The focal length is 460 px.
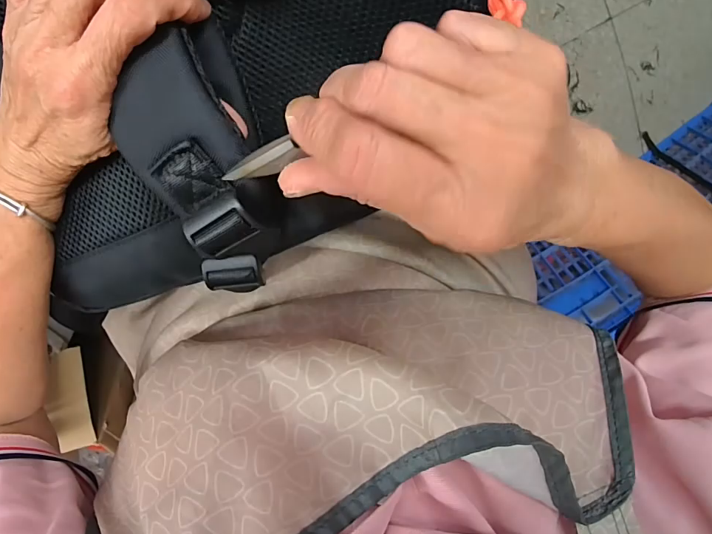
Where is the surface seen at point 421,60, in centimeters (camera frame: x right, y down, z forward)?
(2.1, -5.9, 12.4)

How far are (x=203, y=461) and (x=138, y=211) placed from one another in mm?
136

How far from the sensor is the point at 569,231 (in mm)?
181

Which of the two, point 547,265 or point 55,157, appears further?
point 547,265

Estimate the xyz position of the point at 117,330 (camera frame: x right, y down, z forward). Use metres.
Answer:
(-0.209, 0.061, 0.363)

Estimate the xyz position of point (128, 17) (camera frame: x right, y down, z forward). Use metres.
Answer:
(-0.074, -0.084, 0.122)

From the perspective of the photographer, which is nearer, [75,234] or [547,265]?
[75,234]

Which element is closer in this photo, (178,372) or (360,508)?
(360,508)

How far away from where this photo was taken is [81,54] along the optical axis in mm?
128

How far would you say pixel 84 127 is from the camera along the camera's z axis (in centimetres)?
15.0

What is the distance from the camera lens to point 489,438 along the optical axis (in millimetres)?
152

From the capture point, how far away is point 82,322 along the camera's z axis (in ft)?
0.898

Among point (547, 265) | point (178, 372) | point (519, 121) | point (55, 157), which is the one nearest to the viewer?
point (519, 121)

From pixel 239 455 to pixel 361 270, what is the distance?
0.155 m

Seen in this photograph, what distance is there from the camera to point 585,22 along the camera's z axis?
0.938 meters

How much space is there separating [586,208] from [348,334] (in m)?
0.136

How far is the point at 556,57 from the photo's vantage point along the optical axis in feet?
0.423

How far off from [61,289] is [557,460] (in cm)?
27.8

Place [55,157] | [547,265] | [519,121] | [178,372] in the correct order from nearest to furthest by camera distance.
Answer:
[519,121] → [55,157] → [178,372] → [547,265]

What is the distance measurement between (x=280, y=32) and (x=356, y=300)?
0.489 feet

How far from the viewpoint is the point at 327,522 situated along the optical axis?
6.49 inches

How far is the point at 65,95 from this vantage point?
13.5cm

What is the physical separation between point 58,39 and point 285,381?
17.1 cm
